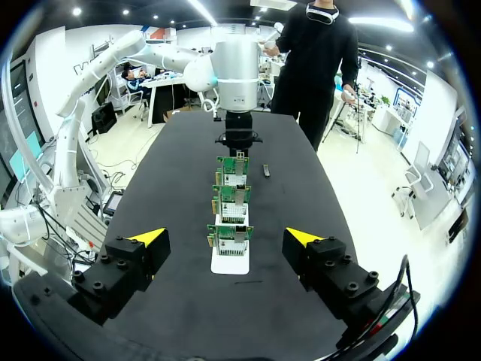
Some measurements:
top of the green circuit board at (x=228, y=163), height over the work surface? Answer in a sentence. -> The top of the green circuit board at (x=228, y=163) is 14.4 cm above the work surface.
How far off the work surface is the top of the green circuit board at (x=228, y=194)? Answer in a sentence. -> Measured up from the work surface, the highest point of the green circuit board at (x=228, y=194) is at 14.7 cm.
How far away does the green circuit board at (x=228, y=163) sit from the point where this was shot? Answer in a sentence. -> The depth of the green circuit board at (x=228, y=163) is 32.1 cm.
